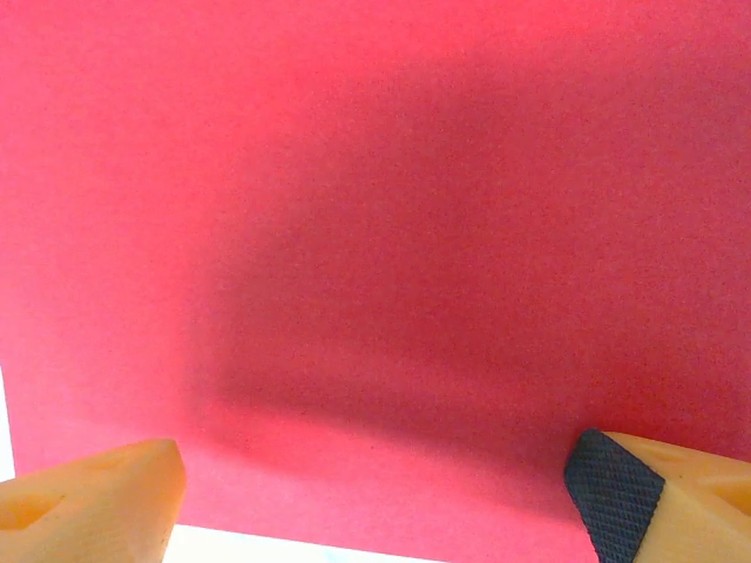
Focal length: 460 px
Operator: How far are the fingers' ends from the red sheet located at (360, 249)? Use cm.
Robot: 4 cm
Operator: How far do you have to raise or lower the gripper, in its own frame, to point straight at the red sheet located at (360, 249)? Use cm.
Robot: up by 4 cm
